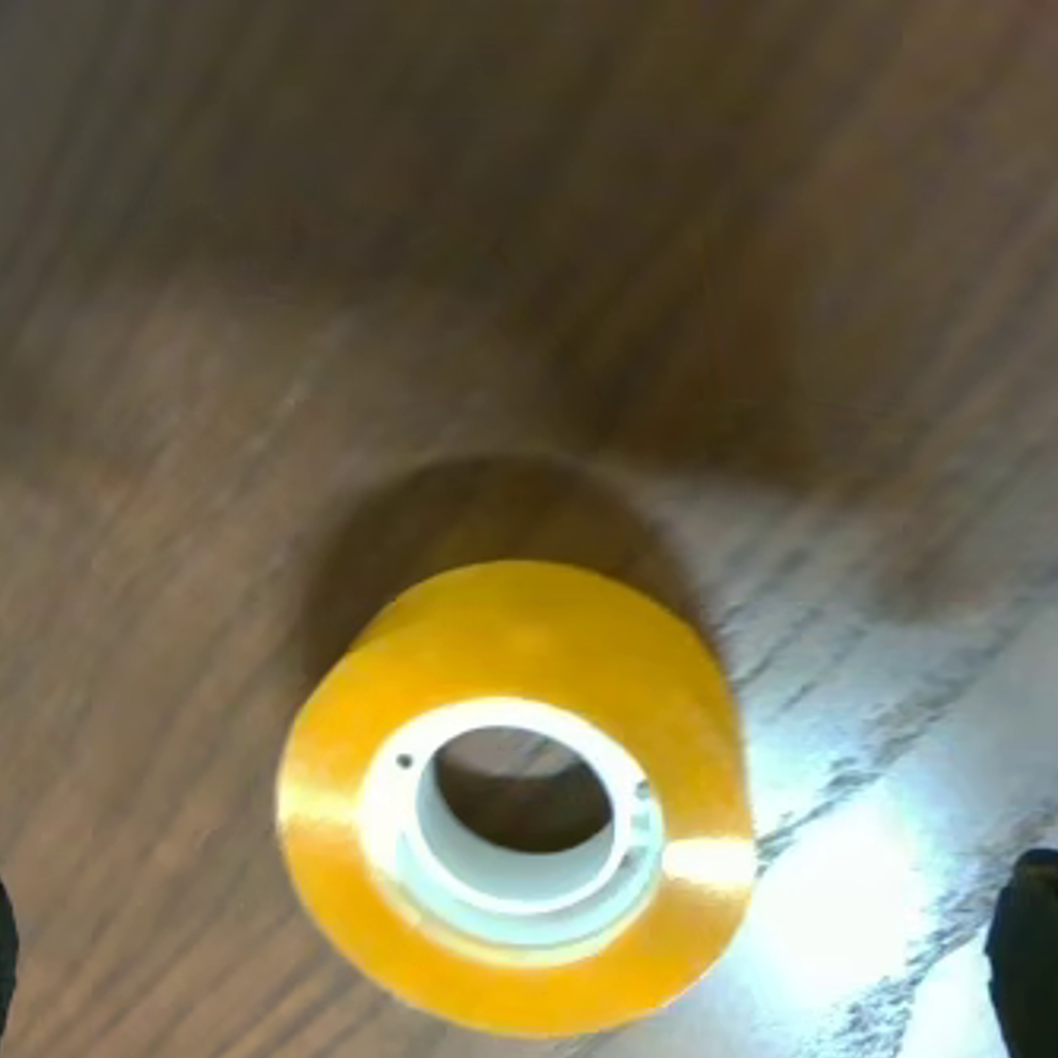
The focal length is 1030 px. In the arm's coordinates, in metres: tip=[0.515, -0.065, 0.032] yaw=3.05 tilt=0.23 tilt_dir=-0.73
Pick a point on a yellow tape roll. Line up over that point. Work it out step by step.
Yellow tape roll: pixel (530, 942)
Where the gripper would land: (548, 737)
Gap right in the picture: about 0.001 m
Gap up in the picture: about -0.020 m
Picture right, in the arm's axes = (cos(yaw), sin(yaw)) = (cos(3.05), sin(3.05)) = (-0.996, 0.091)
Picture up, in the arm's axes = (-sin(yaw), cos(yaw)) = (-0.091, -0.996)
Move = gap right * picture right + gap up * picture up = 0.001 * (-0.996, 0.091) + (-0.020) * (-0.091, -0.996) = (0.001, 0.020) m
Target = tip + move = (0.515, -0.065) + (0.001, 0.020) = (0.516, -0.045) m
Length of the move = sqrt(0.001^2 + 0.020^2) = 0.02002 m
Already lined up (within 0.02 m)? 0.02002 >= 0.02, so no
